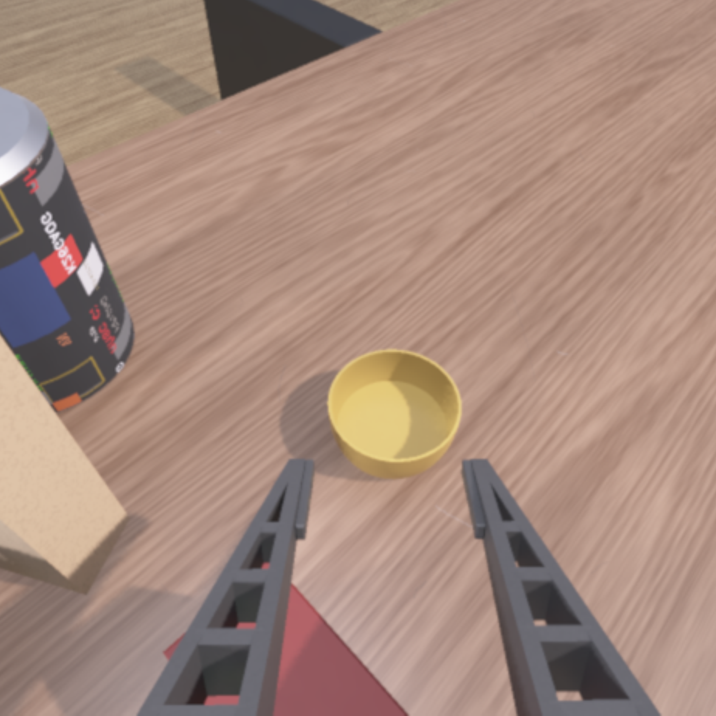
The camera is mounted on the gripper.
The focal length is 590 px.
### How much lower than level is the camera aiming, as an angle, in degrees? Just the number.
52

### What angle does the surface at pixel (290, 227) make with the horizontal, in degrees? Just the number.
0

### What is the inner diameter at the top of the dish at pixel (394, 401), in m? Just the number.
0.051

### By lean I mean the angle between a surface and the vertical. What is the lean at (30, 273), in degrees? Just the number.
0

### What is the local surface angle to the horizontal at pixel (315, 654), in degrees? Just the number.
0

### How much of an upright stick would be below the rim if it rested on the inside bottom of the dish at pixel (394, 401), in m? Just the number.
0.018

